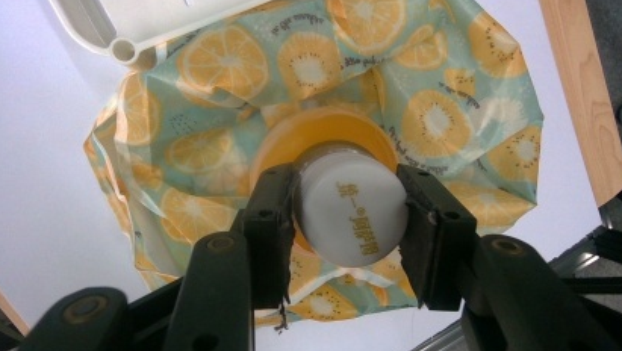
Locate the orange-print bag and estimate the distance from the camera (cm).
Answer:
(445,109), 22.0 cm

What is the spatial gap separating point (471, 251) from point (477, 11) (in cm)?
18.7

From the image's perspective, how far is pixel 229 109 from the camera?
0.687 feet

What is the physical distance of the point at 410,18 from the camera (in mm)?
211

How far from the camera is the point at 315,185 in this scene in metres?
0.089

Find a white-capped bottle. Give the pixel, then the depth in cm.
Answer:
[353,215], 9.0 cm

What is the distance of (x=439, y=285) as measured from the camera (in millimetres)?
80

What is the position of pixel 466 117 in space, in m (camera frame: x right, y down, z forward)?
(0.104, -0.039, 0.219)

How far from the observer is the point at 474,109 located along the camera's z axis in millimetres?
217

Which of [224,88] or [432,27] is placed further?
[432,27]

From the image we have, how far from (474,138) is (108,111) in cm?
25.3

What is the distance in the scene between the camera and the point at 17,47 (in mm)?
219

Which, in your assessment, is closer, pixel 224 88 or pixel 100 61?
pixel 224 88

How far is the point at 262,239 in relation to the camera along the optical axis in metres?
0.076

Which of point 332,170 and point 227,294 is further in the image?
point 332,170

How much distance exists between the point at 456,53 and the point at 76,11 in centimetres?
25.4

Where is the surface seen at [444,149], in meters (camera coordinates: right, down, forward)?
(0.089, -0.018, 0.218)

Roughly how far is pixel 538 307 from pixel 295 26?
187 millimetres

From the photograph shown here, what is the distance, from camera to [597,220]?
357mm
